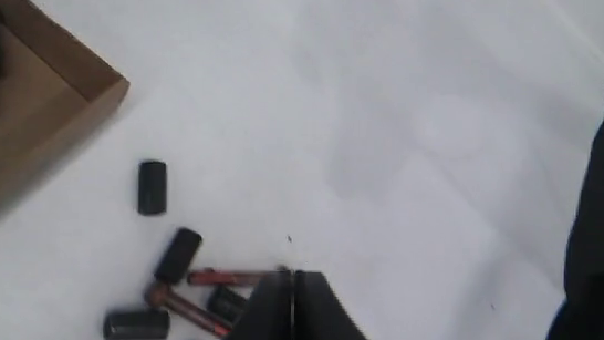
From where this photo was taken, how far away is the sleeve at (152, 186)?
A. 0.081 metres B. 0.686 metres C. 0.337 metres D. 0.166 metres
C

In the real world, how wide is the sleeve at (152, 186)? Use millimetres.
17 millimetres.

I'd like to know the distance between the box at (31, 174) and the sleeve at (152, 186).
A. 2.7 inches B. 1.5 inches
A

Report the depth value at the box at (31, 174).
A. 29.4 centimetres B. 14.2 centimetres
A

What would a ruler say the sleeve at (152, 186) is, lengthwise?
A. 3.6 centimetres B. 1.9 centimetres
A

